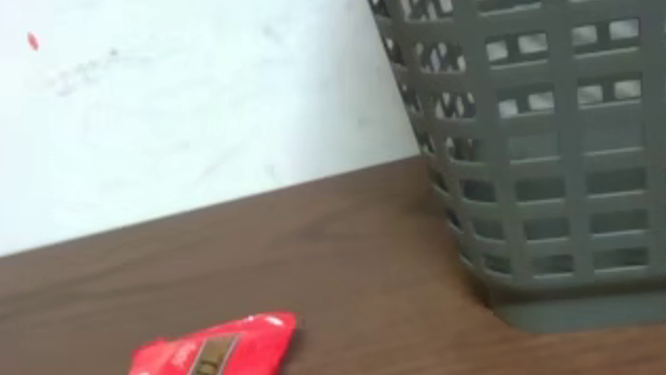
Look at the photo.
Question: Note to self: check how much farther the surface at (262,243) is from the camera than the surface at (605,137). [cm] No need to be exact.
Answer: 26 cm

Question: What's the z-distance of the surface at (433,287) from the camera? [cm] No need to be exact.
Answer: 43 cm

Question: Report the depth value at the surface at (266,274). [cm] No need to be exact.
Answer: 51 cm

